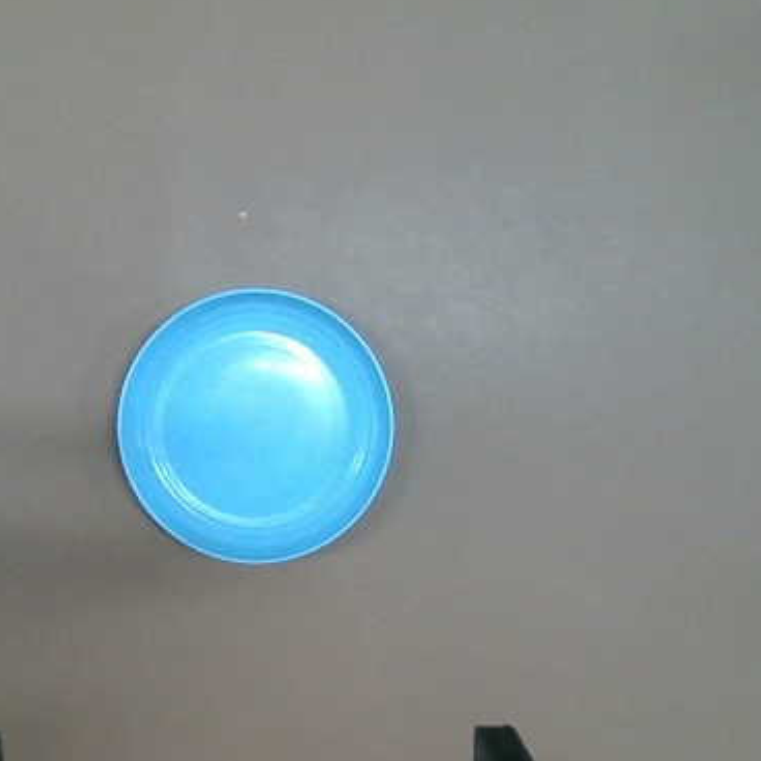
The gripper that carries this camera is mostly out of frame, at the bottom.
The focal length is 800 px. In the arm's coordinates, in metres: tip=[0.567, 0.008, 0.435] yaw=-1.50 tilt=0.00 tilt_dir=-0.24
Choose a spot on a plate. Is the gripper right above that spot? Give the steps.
Plate: pixel (257, 404)
Going straight down, the gripper lands at: (271, 464)
Error right in the image ≈ -0.010 m
Error up in the image ≈ 0.045 m
Image right, in the arm's axes = (cos(yaw), sin(yaw)) = (cos(-1.50), sin(-1.50)) = (0.071, -0.997)
Image up, in the arm's axes = (-sin(yaw), cos(yaw)) = (0.997, 0.071)
Move = error right × image right + error up × image up = -0.010 × (0.071, -0.997) + 0.045 × (0.997, 0.071) = (0.044, 0.013) m
New position = tip + move = (0.567, 0.008) + (0.044, 0.013) = (0.611, 0.021) m
Length of the move = √(0.044² + 0.013²) = 0.046 m
Lined up (within 0.02 m)? 0.046 ≥ 0.02, so no
